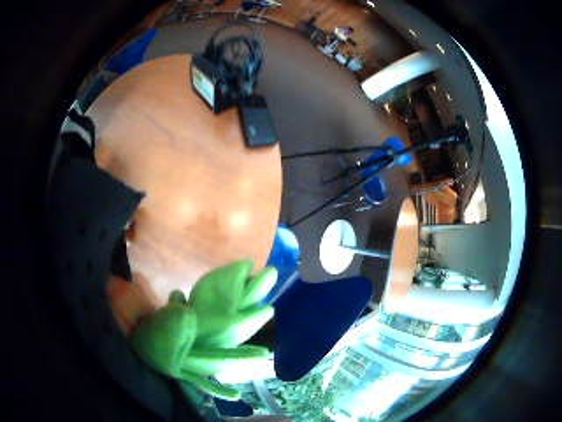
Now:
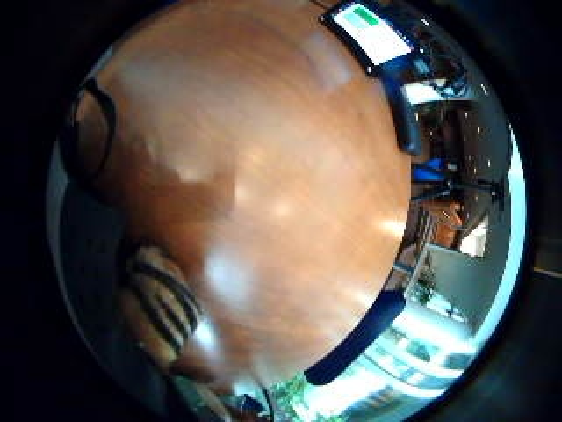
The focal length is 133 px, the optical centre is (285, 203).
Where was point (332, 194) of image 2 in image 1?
[176, 191]
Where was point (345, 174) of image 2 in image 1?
[182, 182]
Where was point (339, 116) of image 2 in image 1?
[181, 157]
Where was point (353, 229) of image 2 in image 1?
[193, 208]
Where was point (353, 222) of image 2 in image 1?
[192, 204]
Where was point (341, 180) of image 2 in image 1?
[180, 185]
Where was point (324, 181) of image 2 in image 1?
[171, 187]
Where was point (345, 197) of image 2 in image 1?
[183, 192]
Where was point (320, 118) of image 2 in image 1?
[170, 162]
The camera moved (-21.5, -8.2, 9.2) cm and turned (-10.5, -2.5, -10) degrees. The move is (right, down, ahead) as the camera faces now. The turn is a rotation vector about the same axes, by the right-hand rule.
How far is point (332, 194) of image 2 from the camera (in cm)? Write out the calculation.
In image 1: (176, 191)
Lens distortion: too large to triangulate
Depth ≈ 10.1 cm
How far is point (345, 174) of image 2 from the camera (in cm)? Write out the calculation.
In image 1: (182, 182)
Lens distortion: too large to triangulate
Depth ≈ 10.4 cm
